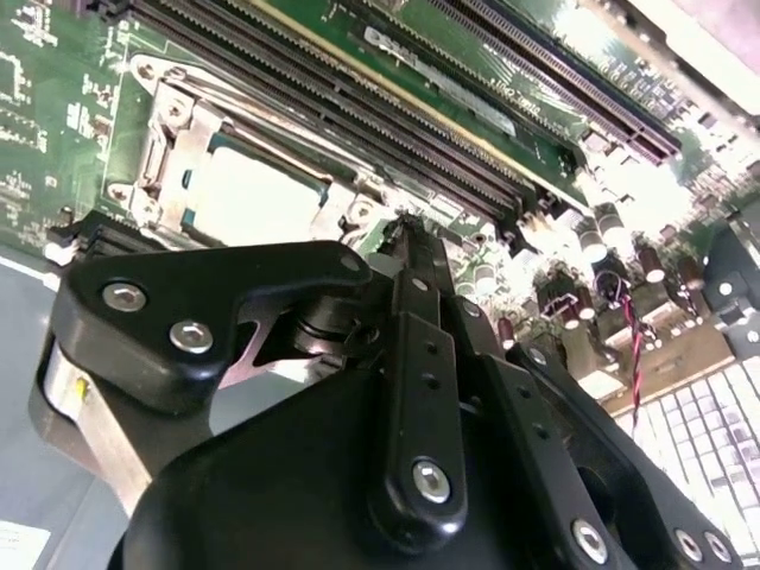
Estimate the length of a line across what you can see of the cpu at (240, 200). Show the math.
Actual span ≈ 4.0 cm
Opposite edges: (203, 185), (308, 229)
Apparent span = √((308 − 203)² + (229 − 185)²) = 114 px
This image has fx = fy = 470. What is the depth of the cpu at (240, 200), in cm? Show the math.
Distance from the camera = focal length × actual span / apparent span = 470 × 4.0 / 114 = 16.5 cm
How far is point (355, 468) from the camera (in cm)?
7.0
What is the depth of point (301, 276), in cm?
10.3
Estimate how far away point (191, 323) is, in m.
0.077
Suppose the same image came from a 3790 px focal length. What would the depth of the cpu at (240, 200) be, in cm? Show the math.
Distance from the camera = focal length × actual span / apparent span = 3790 × 4.0 / 114 = 133.0 cm
